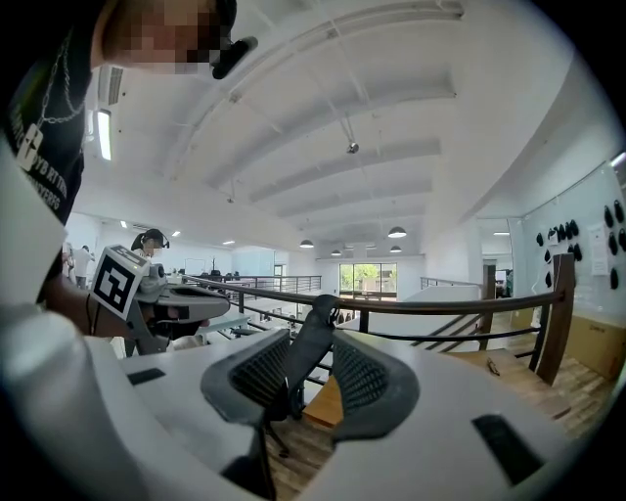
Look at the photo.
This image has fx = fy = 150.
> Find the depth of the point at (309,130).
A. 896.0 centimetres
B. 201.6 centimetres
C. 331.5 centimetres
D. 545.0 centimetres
B
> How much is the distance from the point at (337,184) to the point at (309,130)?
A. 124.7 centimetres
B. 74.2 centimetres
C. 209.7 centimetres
C
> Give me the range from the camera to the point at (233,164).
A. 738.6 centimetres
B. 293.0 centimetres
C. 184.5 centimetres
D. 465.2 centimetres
B
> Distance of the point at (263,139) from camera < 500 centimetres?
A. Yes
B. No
A
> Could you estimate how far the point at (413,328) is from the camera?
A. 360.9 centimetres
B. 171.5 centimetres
B
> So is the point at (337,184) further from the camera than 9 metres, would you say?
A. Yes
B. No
B
